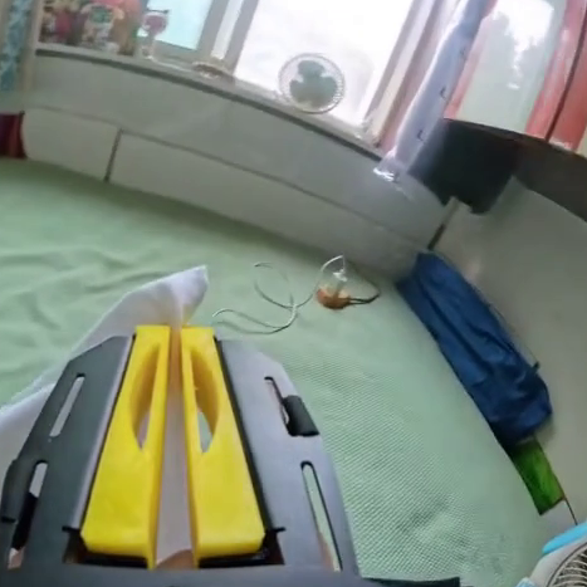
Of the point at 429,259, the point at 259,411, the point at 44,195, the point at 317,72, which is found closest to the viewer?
the point at 259,411

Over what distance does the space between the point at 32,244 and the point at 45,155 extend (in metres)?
0.59

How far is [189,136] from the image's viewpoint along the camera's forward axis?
3.373ft

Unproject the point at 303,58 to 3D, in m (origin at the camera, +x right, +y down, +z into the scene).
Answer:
(0.083, -0.794, 1.086)

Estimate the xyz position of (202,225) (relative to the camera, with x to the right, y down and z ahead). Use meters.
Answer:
(-0.262, -0.207, 1.021)

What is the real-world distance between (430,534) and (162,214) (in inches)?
38.95

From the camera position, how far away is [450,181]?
1.04m

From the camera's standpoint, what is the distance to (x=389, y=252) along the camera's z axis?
1364 mm

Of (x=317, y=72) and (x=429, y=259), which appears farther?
(x=429, y=259)

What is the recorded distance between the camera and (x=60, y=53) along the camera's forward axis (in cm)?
79.5

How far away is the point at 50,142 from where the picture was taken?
0.92 m

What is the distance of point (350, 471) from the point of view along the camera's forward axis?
48.4cm

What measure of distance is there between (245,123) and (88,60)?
21.05 inches

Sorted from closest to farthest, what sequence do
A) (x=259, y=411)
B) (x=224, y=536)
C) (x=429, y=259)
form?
1. (x=224, y=536)
2. (x=259, y=411)
3. (x=429, y=259)

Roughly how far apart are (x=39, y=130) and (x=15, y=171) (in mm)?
194

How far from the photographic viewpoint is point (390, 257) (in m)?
1.38

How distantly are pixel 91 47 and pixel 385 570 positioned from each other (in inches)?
57.27

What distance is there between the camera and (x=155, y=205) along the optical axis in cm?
100.4

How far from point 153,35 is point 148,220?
685 mm

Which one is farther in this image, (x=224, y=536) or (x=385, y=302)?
(x=385, y=302)

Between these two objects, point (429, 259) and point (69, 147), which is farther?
point (429, 259)

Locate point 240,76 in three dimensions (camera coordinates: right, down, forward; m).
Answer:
(-0.141, -0.787, 1.150)

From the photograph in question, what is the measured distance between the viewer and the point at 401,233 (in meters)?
1.35
